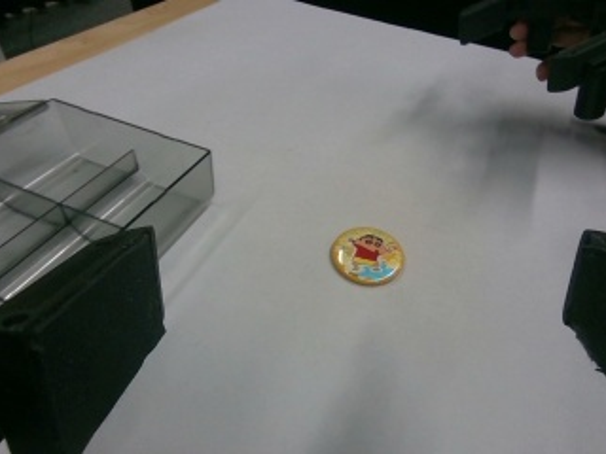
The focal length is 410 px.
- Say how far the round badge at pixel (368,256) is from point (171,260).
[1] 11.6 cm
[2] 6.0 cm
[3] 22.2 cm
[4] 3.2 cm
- 1
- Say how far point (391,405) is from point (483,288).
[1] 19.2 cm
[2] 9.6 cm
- 2
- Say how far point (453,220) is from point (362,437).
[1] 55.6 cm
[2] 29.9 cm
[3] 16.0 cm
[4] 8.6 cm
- 3
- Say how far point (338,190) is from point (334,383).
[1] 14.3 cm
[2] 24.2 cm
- 1
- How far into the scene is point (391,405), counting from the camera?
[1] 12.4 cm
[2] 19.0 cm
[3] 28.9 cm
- 2
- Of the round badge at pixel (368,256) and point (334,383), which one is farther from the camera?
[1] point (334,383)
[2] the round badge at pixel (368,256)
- 2
